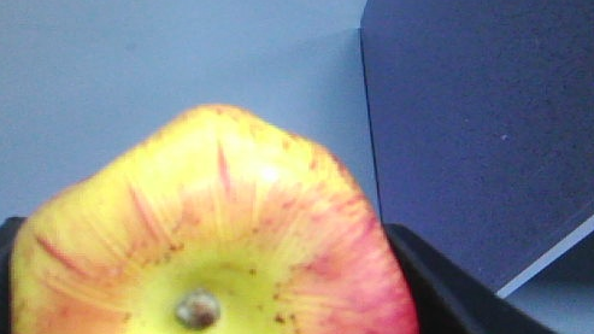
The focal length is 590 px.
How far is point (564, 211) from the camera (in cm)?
56.6
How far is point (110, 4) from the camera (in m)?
1.521
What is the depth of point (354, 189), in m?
0.105
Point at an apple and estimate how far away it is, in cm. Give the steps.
Location: (215, 279)
Opposite edges: (11, 264), (397, 264)
Size in pixels = 397 - 11 = 386 px
Actual size ~ 6.6 cm
Distance = focal length * actual size / size in pixels = 590 * 6.6 / 386 = 10.1 cm
